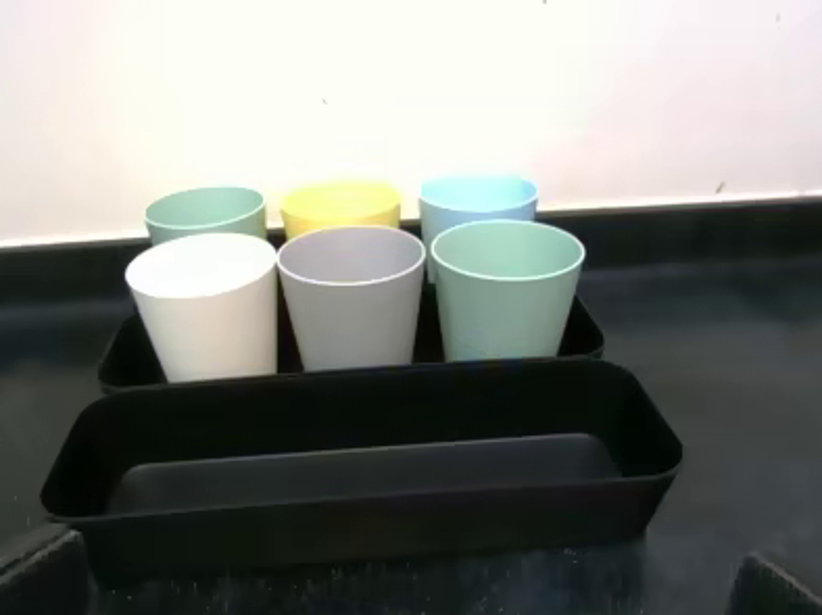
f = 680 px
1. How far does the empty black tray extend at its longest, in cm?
about 27.2cm
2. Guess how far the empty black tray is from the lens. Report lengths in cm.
about 27.8cm
